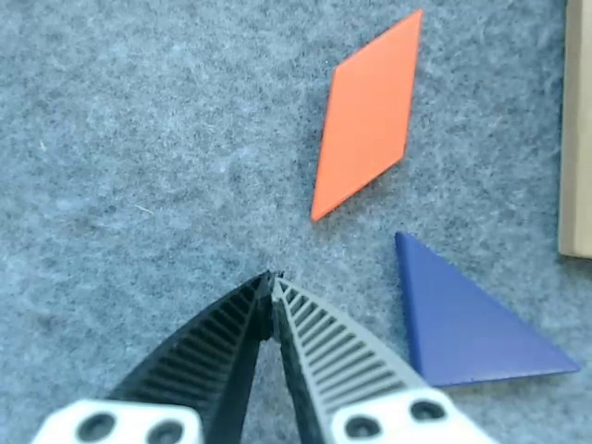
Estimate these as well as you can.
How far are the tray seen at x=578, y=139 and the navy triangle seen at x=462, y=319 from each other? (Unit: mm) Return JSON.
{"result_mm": 64}

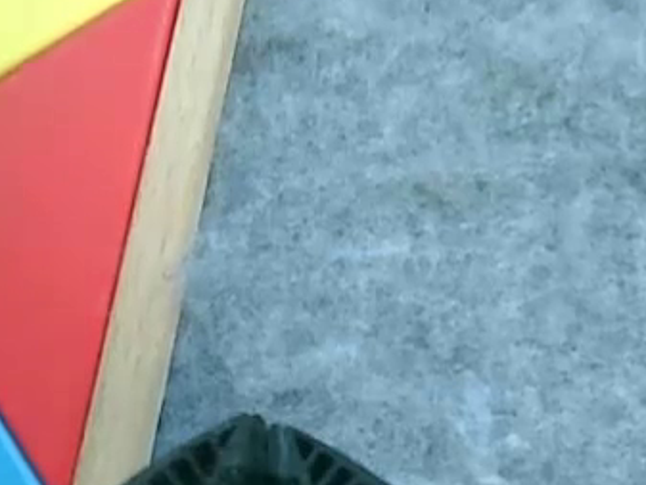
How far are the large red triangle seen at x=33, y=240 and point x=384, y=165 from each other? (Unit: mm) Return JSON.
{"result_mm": 61}

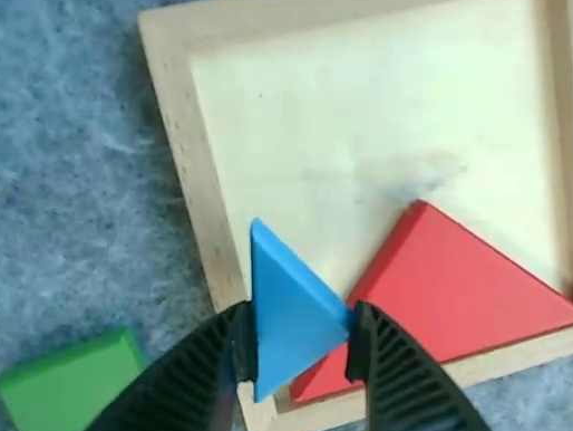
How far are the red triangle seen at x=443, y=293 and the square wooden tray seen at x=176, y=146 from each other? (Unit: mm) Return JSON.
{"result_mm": 84}

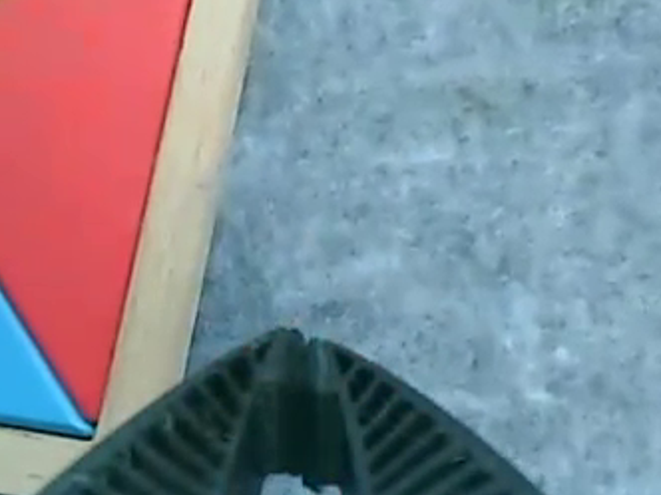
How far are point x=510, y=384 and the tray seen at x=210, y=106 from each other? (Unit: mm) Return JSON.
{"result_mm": 65}

